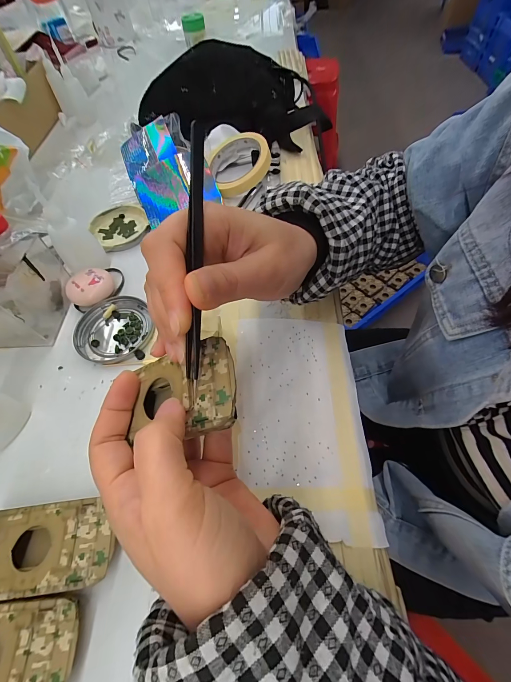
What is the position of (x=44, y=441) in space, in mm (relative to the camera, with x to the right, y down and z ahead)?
(-184, 87, 250)

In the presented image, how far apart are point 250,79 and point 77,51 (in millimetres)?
470

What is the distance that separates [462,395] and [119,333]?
1.044 ft

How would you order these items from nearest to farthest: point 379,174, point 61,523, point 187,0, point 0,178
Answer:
point 61,523 < point 379,174 < point 0,178 < point 187,0

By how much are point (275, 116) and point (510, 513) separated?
554mm

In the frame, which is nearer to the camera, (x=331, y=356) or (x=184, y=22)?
(x=331, y=356)

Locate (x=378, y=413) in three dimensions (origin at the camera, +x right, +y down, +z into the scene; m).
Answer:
(0.161, 0.094, 0.377)

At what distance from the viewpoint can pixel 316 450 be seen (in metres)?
0.230

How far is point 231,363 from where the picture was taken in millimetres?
152

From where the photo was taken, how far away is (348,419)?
0.244m

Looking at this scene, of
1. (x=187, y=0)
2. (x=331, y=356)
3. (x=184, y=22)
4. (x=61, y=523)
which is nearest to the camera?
(x=61, y=523)

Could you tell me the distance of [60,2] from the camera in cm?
87.6

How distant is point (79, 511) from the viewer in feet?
0.651

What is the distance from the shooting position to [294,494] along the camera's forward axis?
21.4 cm

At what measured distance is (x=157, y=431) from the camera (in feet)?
0.399

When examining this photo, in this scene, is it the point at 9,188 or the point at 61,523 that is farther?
the point at 9,188

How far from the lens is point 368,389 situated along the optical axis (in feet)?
1.410

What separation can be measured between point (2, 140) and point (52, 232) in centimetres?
22.6

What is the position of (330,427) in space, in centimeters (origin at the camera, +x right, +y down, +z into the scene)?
(6.3, 7.2, 23.9)

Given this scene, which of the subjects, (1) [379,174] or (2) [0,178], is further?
(2) [0,178]

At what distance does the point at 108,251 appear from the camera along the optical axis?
36.3cm

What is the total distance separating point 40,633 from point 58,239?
32.1 cm

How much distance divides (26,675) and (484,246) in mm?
386
